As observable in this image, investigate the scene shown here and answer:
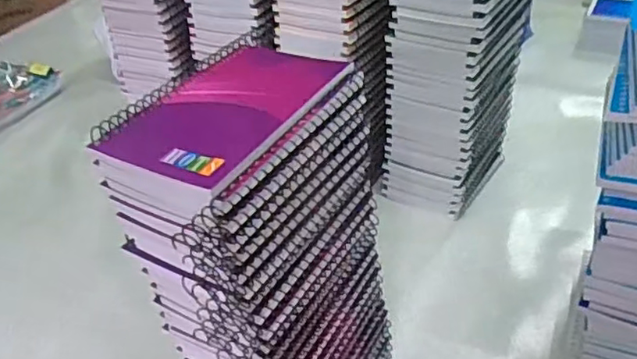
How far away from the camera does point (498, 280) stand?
1.872ft

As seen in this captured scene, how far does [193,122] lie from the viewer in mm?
316

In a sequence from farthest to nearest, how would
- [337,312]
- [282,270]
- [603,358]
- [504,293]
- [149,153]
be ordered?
[504,293] > [603,358] > [337,312] > [282,270] > [149,153]

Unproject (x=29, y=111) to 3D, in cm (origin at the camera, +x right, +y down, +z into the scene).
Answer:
(-41.2, -9.6, 86.3)

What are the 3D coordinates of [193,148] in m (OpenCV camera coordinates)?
(-0.061, -0.015, 0.295)

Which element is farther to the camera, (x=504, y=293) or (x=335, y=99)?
(x=504, y=293)

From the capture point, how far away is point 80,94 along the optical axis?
3.041 feet

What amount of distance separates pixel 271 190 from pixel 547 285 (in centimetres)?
36.4

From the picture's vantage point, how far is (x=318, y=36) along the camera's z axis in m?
0.570

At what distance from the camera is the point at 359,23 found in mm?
553

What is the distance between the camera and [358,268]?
413 millimetres

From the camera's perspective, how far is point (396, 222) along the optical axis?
639 mm

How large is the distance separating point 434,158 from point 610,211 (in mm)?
225

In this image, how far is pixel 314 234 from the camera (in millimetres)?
349

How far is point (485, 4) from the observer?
499 millimetres

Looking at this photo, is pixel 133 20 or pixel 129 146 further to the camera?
pixel 133 20

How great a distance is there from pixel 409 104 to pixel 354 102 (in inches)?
10.16

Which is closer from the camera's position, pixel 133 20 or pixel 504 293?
pixel 504 293

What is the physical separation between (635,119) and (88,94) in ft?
2.607

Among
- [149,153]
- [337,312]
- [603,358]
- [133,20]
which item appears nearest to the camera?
[149,153]

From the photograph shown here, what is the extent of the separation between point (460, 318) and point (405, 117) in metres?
0.200

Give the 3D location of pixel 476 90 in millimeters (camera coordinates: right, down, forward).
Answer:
(144, -81, 551)

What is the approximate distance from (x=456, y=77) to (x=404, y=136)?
9.2 cm
